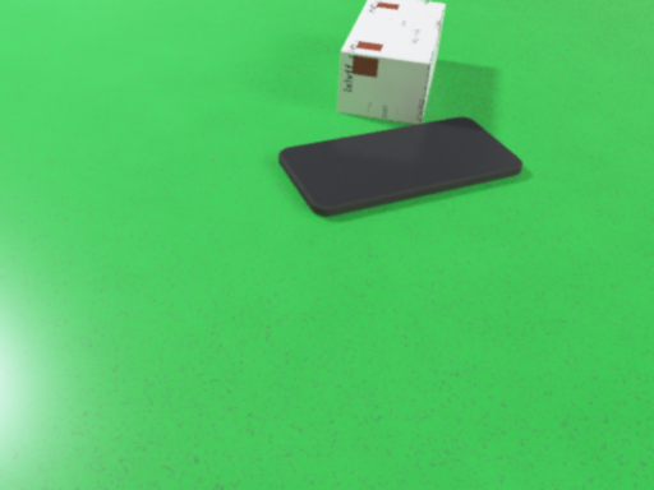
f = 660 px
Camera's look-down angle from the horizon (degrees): 39 deg
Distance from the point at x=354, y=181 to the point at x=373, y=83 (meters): 0.103 metres
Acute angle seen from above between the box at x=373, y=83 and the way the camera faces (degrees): 10 deg
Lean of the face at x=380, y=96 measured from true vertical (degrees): 0 deg
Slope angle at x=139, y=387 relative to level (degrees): 0 deg
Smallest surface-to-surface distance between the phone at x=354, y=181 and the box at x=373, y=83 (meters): 0.008 metres
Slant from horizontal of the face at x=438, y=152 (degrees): 0 deg
